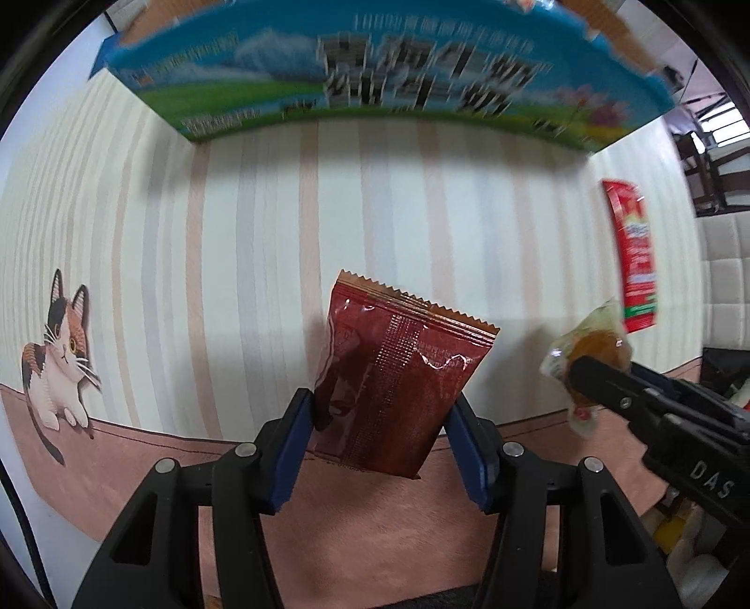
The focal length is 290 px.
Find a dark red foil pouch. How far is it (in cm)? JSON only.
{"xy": [402, 356], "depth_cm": 9.5}
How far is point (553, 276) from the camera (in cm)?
16.8
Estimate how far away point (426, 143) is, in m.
0.159
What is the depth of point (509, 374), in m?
0.169
